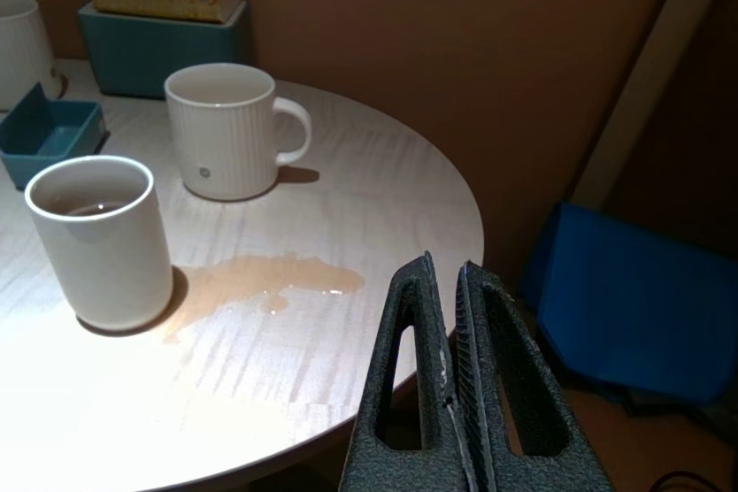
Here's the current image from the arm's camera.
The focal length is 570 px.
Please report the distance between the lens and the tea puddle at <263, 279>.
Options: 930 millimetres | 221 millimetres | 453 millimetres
453 millimetres
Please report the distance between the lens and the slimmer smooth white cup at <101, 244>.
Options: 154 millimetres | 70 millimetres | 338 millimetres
338 millimetres
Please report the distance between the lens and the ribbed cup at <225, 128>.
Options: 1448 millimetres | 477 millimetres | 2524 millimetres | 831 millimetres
477 millimetres
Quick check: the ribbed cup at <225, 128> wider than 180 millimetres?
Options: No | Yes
No
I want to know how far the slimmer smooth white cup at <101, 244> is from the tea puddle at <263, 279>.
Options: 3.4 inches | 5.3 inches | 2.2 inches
5.3 inches
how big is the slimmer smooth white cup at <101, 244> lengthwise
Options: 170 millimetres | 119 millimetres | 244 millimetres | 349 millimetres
119 millimetres
